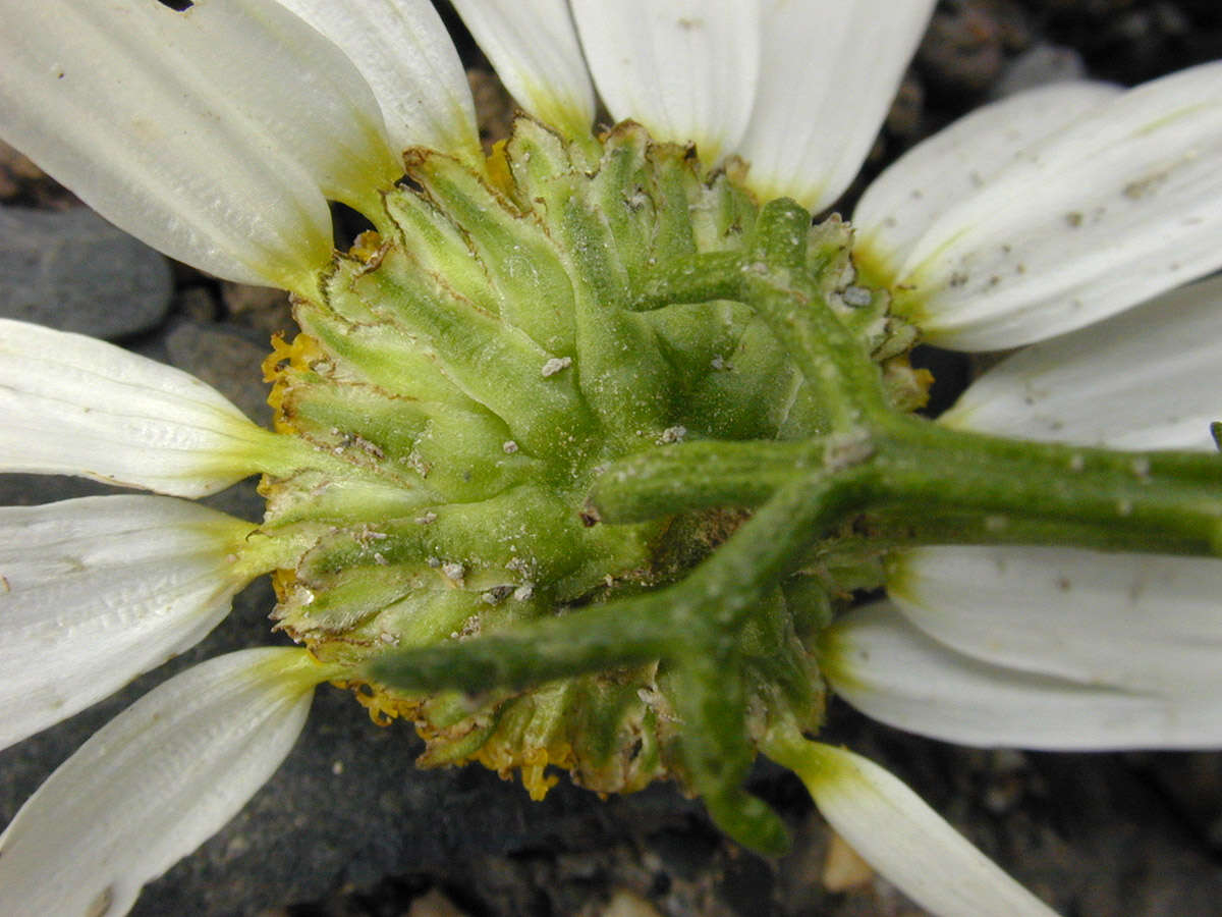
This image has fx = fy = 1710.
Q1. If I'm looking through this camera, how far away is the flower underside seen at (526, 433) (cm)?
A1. about 3.3 cm

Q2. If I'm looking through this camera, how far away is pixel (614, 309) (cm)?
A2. about 3.3 cm

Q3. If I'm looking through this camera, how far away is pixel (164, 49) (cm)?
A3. about 3.3 cm

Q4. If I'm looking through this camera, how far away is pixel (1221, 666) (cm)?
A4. about 3.2 cm

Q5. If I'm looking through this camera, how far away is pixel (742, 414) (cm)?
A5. about 3.4 cm

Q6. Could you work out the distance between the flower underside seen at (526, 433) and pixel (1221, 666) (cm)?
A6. about 1.4 cm

